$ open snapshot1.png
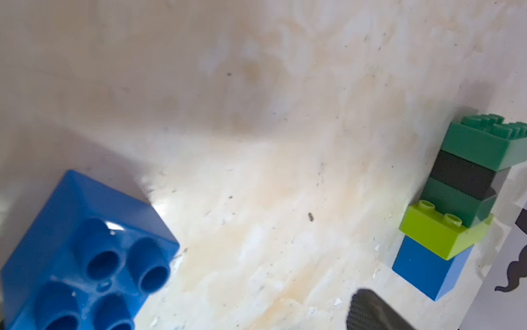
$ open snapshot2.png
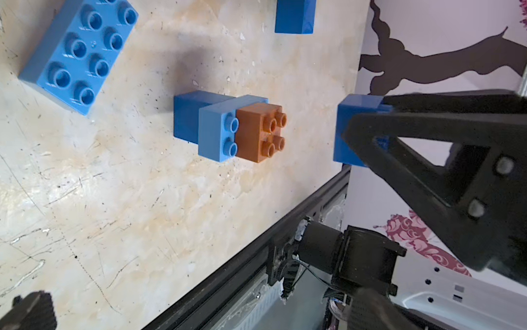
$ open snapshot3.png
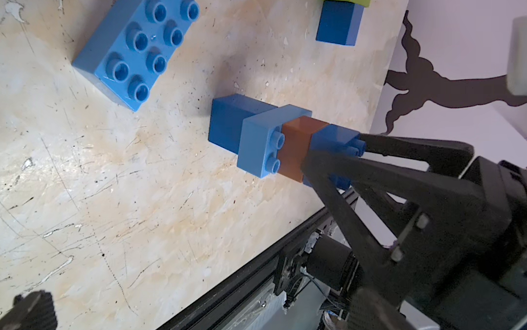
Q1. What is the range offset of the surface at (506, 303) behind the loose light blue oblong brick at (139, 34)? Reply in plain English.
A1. Something like 2.2 cm.

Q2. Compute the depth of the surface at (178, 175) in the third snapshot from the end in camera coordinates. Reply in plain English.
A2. 10.4 cm from the camera.

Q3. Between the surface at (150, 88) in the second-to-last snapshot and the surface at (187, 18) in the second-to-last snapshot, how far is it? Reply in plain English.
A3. 6.0 cm

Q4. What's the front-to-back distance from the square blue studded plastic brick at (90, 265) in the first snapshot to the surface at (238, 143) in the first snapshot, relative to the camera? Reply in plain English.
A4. 4.7 cm, approximately.

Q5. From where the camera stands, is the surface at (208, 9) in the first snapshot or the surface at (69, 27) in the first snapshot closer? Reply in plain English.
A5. It's the surface at (69, 27) in the first snapshot.

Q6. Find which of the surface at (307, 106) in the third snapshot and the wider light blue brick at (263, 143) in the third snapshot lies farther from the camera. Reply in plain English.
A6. Probably the surface at (307, 106) in the third snapshot.

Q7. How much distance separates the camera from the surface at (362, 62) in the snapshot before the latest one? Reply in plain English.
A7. Around 78.2 cm.

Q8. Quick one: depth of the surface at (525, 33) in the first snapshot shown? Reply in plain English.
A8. The camera is 27.7 cm from the surface at (525, 33) in the first snapshot shown.

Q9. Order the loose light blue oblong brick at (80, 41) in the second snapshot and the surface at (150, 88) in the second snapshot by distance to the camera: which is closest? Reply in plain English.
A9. Going with the loose light blue oblong brick at (80, 41) in the second snapshot.

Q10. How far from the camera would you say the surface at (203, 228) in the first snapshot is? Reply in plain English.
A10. Approximately 12.3 cm.

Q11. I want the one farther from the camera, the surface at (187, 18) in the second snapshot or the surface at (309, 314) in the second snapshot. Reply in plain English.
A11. The surface at (309, 314) in the second snapshot lies farther out.

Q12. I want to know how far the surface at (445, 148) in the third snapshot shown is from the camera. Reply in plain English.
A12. Approximately 21.2 cm.

